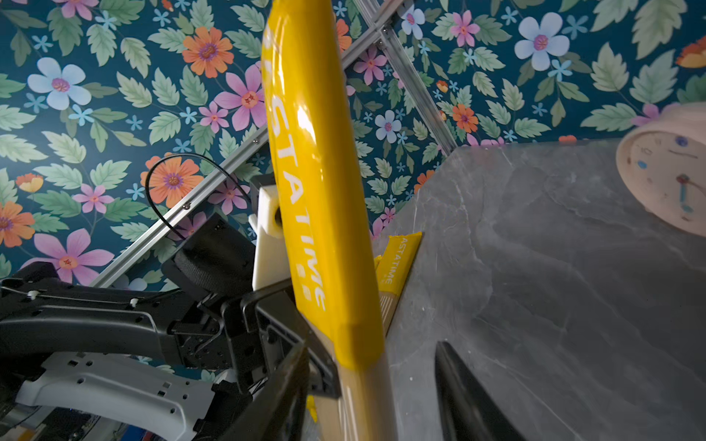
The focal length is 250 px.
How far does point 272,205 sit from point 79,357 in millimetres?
375

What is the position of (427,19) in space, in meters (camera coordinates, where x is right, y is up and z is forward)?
(0.128, 0.409, 0.557)

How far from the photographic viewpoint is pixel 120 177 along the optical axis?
539 mm

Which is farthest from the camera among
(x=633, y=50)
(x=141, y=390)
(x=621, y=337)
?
(x=633, y=50)

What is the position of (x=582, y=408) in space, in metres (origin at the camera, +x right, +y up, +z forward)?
(0.201, -0.176, 0.234)

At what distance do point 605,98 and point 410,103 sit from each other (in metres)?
0.462

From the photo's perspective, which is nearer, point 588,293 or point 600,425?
point 600,425

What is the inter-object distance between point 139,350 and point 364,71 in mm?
705

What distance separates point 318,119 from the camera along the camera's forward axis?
0.242ft

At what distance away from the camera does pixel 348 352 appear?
8.2 centimetres

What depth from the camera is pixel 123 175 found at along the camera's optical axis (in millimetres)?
541

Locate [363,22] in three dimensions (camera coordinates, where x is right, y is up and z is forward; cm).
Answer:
(-1.9, 48.0, 66.2)

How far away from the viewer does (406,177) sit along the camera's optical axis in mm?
805

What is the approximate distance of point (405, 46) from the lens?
66.5cm

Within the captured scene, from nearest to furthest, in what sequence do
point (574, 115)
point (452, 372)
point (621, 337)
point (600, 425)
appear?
1. point (452, 372)
2. point (600, 425)
3. point (621, 337)
4. point (574, 115)

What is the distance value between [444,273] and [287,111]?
43.2 cm

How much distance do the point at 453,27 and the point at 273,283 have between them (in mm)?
593

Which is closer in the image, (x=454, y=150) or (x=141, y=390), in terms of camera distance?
(x=141, y=390)

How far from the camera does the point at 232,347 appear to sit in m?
0.177

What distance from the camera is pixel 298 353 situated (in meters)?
0.087

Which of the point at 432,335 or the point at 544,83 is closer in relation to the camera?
the point at 432,335

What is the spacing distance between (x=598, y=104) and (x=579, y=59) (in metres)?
0.082

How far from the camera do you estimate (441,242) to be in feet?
1.695
